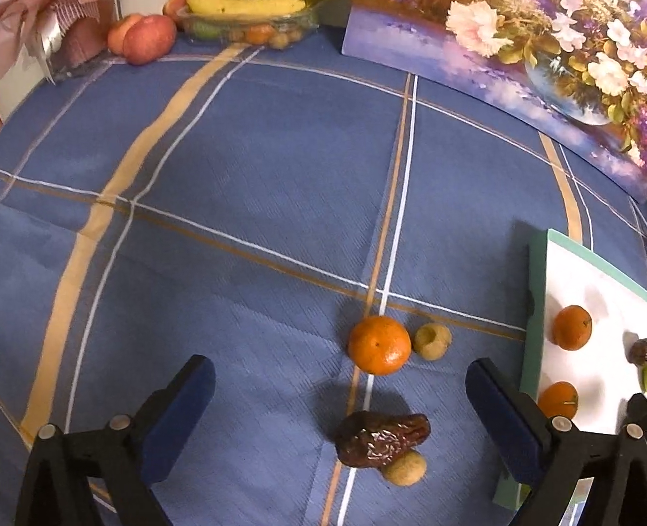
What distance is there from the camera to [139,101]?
251 millimetres

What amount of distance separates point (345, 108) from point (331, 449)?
0.283 meters

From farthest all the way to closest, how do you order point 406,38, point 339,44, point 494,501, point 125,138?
point 339,44, point 406,38, point 125,138, point 494,501

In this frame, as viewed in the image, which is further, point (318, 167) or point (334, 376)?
point (318, 167)

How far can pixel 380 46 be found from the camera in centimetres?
29.6

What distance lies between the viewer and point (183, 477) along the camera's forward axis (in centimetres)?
13.7

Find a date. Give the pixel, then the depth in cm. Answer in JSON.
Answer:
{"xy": [382, 439], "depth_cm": 13.2}

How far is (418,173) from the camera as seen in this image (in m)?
0.242

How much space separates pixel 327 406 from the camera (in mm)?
166

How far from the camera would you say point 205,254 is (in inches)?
7.65

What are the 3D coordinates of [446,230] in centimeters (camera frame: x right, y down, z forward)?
(9.7, -2.6, 22.4)

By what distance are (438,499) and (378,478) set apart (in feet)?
0.161

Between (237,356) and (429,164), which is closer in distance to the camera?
(237,356)

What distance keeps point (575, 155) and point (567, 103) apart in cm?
8.8

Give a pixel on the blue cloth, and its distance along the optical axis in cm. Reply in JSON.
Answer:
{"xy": [234, 217], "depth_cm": 20.7}

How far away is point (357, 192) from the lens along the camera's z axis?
8.93 inches

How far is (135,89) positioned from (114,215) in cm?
18.6

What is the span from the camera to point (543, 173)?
10.66 inches

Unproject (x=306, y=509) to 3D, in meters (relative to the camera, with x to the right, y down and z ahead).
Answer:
(-0.013, 0.148, 0.137)
